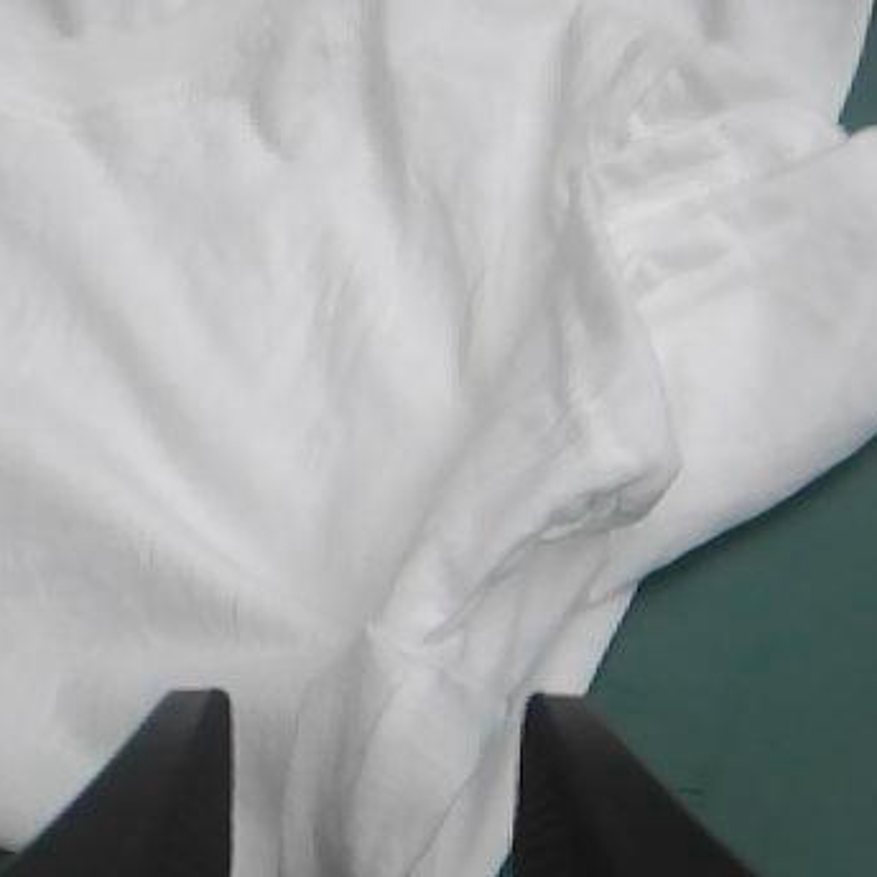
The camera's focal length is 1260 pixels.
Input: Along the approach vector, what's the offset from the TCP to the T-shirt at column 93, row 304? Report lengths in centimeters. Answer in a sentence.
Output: I'd say 20.8 centimetres.
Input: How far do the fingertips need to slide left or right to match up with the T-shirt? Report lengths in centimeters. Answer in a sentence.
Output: That's 6.9 centimetres left.
